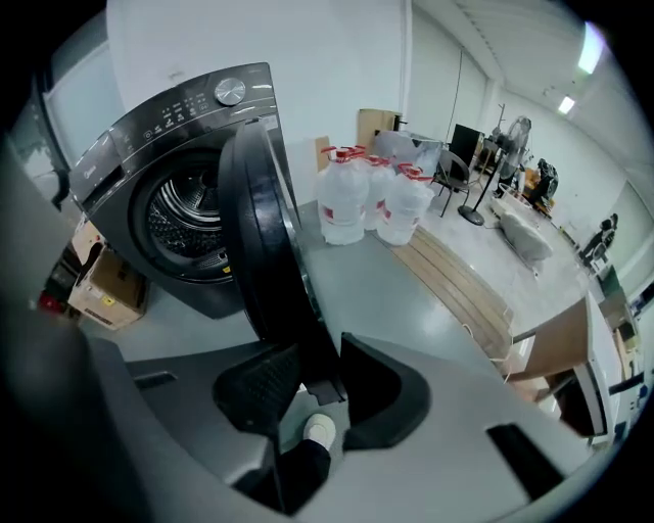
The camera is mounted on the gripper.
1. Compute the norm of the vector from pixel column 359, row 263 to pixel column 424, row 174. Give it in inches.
47.0 inches
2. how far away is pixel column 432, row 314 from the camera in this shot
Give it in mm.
629 millimeters
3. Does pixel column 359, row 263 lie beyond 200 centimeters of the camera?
nope
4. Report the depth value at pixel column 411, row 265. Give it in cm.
90.0 centimeters
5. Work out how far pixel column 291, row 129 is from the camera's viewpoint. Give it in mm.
956 millimeters
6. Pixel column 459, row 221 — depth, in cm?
140.9 centimeters
